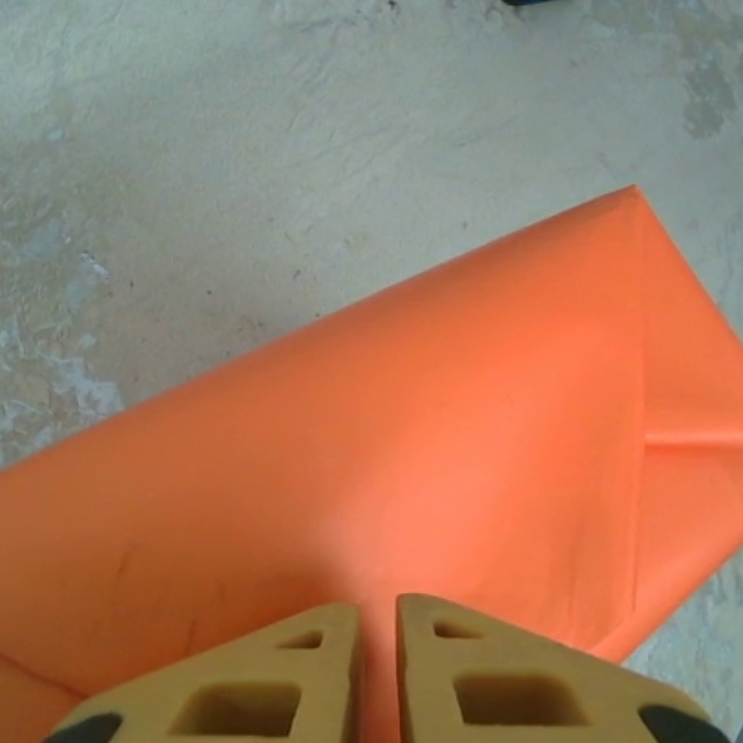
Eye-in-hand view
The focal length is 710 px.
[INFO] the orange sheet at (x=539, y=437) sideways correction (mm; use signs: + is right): 25
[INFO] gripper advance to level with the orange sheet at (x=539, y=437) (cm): 2.4
